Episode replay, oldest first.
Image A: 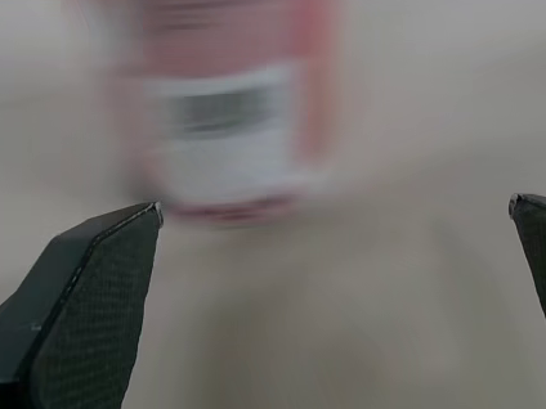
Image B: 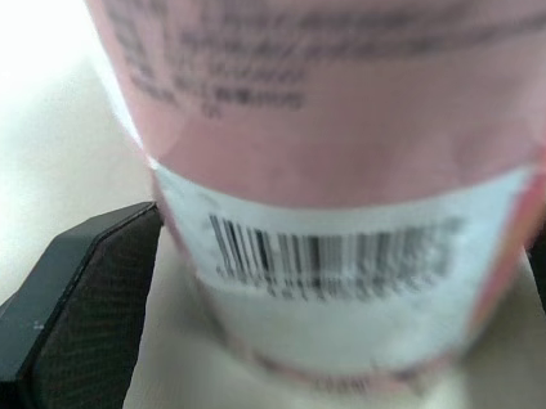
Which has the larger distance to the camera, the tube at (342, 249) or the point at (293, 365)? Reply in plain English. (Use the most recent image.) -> It's the point at (293, 365).
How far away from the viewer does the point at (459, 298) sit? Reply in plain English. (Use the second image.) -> I'd say 6.2 cm.
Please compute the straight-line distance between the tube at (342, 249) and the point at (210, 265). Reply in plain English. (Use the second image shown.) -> Looks like 1.7 cm.
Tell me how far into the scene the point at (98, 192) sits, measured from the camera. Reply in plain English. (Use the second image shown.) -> Roughly 11.0 cm from the viewpoint.
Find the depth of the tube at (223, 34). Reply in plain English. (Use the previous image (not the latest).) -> I'd estimate 11.4 cm.
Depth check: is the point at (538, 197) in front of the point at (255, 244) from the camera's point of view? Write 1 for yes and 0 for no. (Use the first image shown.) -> 1
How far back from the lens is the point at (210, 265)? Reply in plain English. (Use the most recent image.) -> Estimated at 6.3 cm.
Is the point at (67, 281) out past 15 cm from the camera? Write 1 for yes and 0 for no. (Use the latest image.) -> 0
